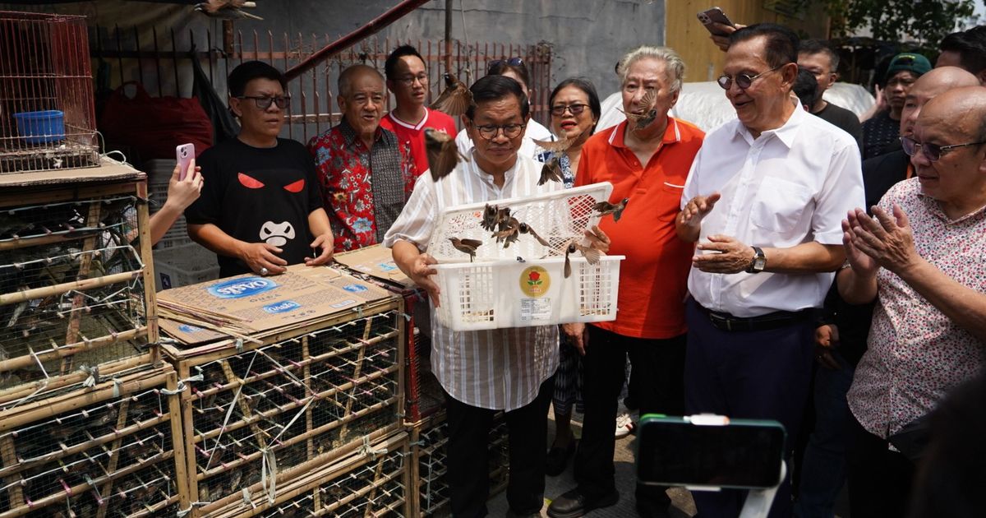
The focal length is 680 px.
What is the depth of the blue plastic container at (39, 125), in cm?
235.2
